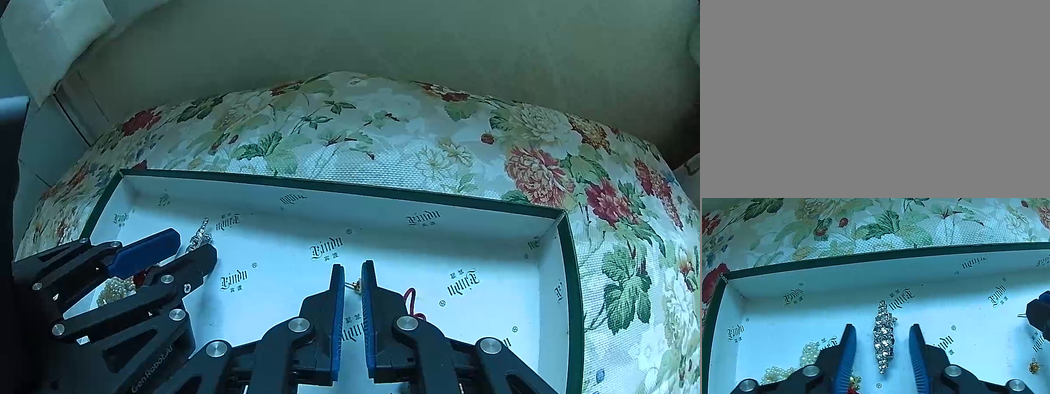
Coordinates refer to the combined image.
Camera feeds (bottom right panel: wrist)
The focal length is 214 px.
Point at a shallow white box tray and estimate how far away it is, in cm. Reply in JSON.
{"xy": [848, 276], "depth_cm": 13.2}
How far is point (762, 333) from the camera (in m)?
0.13
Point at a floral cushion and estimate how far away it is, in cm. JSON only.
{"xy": [883, 210], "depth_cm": 19.3}
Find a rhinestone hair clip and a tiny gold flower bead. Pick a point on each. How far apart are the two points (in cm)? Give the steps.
Rhinestone hair clip: at (885, 342), depth: about 12.1 cm
Tiny gold flower bead: at (1034, 366), depth: about 10.9 cm
Difference in the image plane: about 10.4 cm
Depth difference = 12.1 - 10.9 = 1.2 cm
Straight-line distance = sqrt(difference in the image plane^2 + depth difference^2) = sqrt(10.4^2 + 1.2^2) = 10.5 cm
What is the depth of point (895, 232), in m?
0.18
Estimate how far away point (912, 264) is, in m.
0.13
